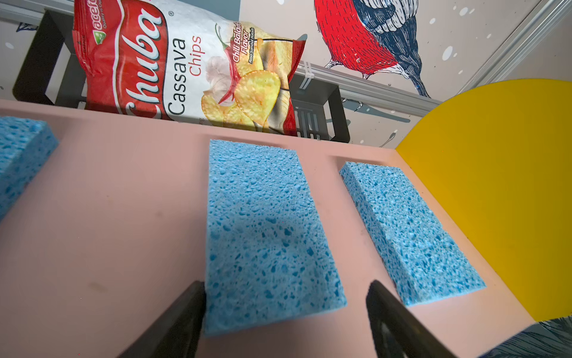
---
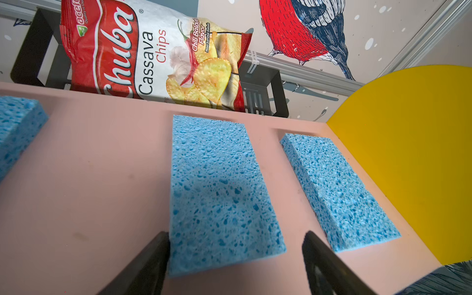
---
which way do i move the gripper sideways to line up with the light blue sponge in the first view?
right

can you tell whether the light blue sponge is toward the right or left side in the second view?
right

